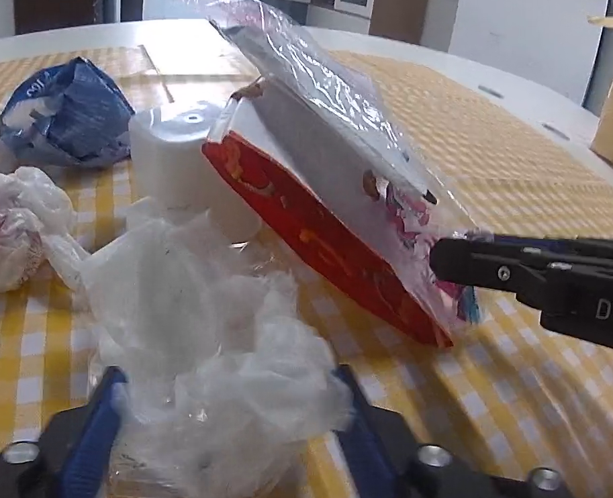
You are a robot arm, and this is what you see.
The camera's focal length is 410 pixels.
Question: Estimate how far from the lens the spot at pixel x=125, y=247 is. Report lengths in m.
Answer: 0.121 meters from the camera.

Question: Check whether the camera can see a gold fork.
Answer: No

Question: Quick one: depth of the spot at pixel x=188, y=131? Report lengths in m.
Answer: Looks like 0.168 meters.

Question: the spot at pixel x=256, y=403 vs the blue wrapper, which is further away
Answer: The blue wrapper is further.

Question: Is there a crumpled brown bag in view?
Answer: No

